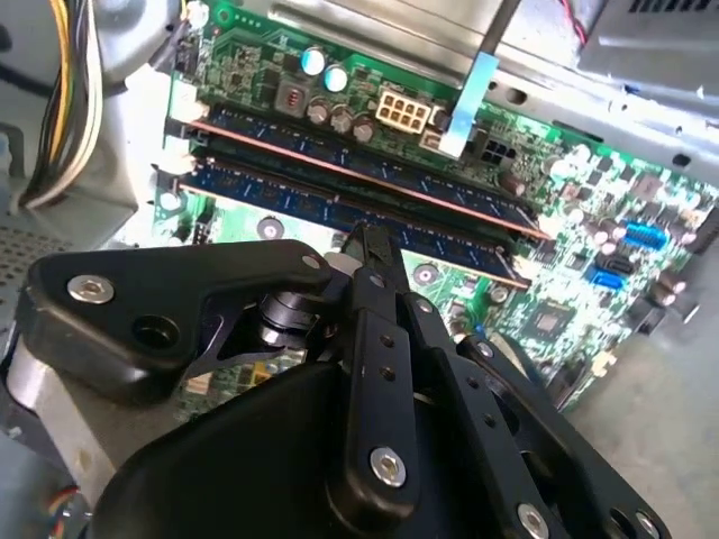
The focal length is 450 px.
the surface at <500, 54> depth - 178 mm
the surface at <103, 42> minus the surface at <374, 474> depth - 106 mm
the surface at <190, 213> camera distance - 191 mm
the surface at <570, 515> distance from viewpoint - 81 mm
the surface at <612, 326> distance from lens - 229 mm
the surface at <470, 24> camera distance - 174 mm
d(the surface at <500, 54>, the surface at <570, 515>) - 165 mm
